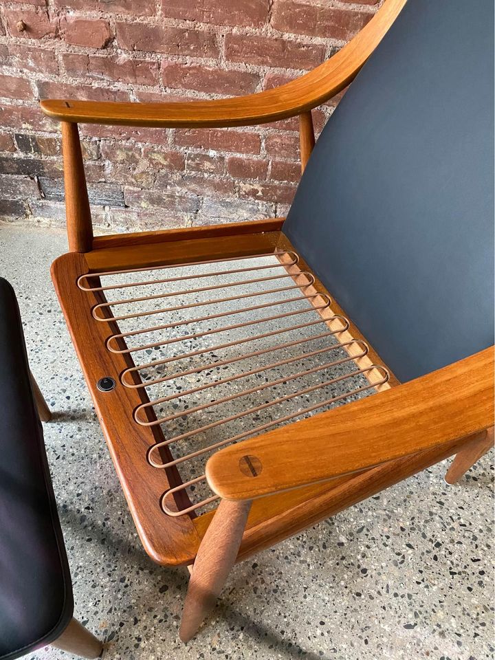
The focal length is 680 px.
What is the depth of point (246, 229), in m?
1.20
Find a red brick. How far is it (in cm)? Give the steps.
Pixel: (166, 40)
Endpoints: (117, 34), (217, 46)
Span in the image = sqrt((217 - 117)^2 + (46 - 34)^2) = 101 px
Real span ≈ 19.5 cm
Distance = focal length * real span / span in the image = 680 * 19.5 / 101 = 131.3 cm
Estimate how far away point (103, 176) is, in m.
1.58
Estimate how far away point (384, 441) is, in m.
0.72
